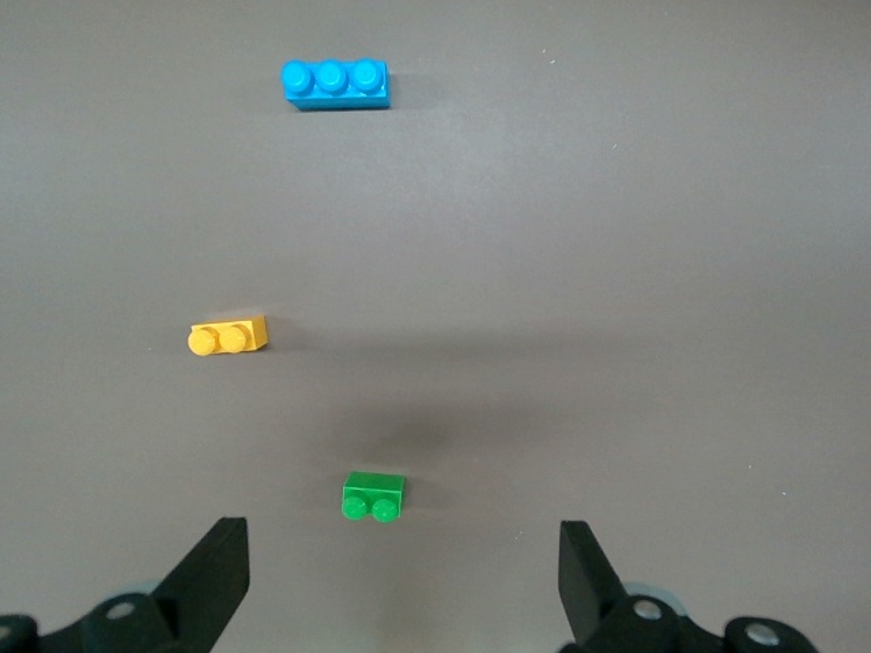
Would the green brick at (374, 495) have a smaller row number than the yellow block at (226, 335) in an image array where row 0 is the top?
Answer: no
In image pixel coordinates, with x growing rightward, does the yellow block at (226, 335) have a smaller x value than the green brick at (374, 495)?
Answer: yes
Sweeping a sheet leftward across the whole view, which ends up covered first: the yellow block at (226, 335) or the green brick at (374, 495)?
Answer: the green brick
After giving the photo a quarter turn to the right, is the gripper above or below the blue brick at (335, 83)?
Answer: below
